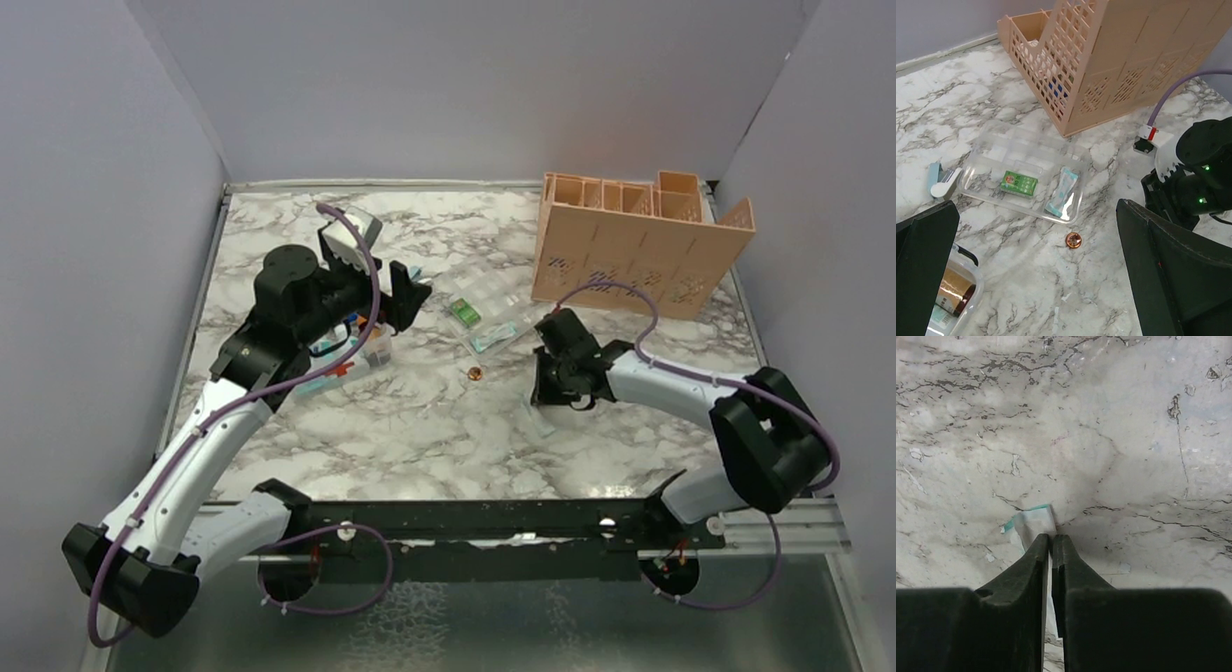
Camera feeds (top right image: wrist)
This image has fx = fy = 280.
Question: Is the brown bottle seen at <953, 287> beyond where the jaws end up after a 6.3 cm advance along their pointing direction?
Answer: No

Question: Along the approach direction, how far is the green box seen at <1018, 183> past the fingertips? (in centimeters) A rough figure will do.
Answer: 20 cm

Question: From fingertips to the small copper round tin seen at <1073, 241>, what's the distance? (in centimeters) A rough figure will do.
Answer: 32 cm

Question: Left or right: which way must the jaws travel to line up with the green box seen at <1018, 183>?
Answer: Left

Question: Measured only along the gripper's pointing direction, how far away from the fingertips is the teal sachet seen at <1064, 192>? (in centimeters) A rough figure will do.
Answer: 20 cm

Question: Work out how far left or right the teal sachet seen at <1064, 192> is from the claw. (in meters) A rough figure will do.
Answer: Right: 0.03 m

